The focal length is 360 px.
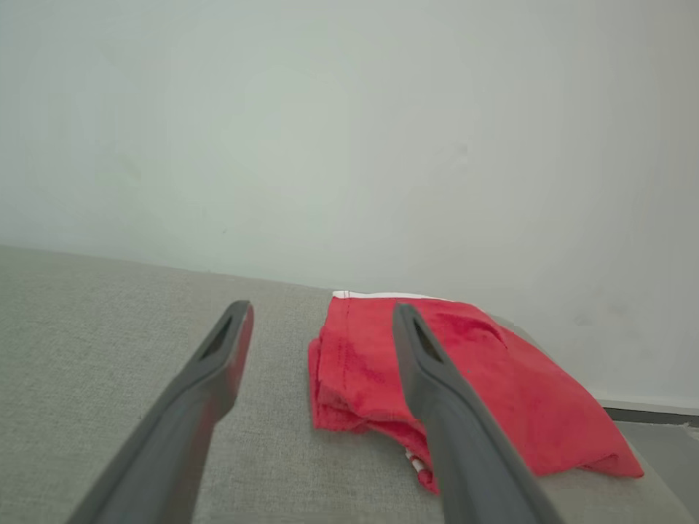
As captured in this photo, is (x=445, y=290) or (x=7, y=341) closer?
(x=7, y=341)

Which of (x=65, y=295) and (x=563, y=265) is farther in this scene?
(x=563, y=265)

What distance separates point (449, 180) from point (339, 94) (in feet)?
0.73

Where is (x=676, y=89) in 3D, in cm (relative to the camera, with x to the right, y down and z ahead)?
(50.1, -26.4, 55.5)

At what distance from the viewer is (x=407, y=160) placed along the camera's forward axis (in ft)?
1.91

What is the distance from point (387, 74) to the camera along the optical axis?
53.1cm

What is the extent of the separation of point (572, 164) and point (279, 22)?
506 millimetres

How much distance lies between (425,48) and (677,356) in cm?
82.5

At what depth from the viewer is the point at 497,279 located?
675 mm

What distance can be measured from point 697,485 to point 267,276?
3.174ft

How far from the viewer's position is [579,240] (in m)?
0.65

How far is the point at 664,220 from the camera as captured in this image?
0.64m

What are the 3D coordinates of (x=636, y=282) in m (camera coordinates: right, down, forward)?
(0.539, 0.039, 0.696)

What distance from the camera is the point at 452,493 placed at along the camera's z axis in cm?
6.7

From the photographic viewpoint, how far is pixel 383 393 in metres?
0.23

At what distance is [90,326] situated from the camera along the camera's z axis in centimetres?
29.3

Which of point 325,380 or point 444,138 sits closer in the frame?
point 325,380

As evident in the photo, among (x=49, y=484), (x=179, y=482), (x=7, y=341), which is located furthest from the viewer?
(x=7, y=341)

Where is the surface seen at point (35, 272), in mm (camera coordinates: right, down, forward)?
(-350, 12, 369)

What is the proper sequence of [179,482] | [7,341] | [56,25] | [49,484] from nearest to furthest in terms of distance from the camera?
[179,482], [49,484], [7,341], [56,25]

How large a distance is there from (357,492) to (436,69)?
543 mm

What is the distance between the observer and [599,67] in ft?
1.77

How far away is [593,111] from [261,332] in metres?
0.60
